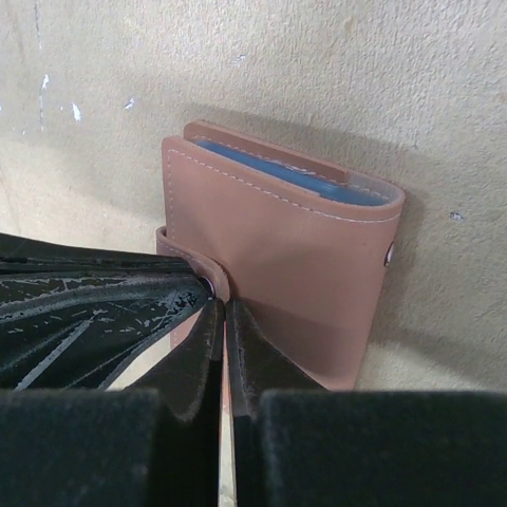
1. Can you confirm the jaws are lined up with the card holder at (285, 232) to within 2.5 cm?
Nope
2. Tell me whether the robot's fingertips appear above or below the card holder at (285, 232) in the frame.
Below
